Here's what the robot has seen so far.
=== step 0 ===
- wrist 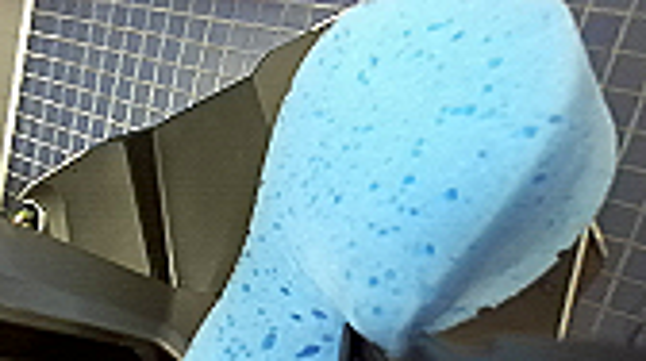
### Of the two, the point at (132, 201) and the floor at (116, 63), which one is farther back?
floor at (116, 63)

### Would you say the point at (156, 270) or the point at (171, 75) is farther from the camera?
point at (171, 75)

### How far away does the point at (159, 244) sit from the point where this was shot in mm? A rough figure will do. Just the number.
412

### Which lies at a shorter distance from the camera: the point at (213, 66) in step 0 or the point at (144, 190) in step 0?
point at (144, 190) in step 0

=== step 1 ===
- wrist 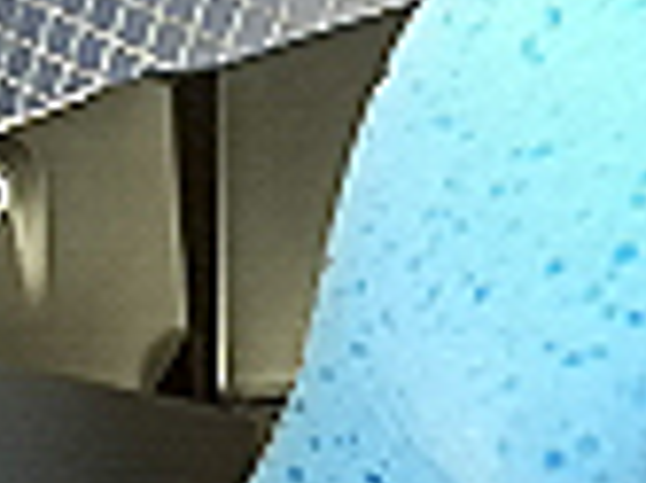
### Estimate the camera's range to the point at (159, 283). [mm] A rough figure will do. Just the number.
484

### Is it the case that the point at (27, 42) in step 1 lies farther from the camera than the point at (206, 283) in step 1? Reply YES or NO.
YES

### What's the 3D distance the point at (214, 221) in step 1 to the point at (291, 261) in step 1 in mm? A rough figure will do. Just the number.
71

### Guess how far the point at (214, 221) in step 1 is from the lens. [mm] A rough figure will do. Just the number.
505

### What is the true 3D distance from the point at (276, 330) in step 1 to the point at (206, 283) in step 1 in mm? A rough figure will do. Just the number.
61

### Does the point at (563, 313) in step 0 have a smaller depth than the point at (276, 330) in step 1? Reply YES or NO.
YES

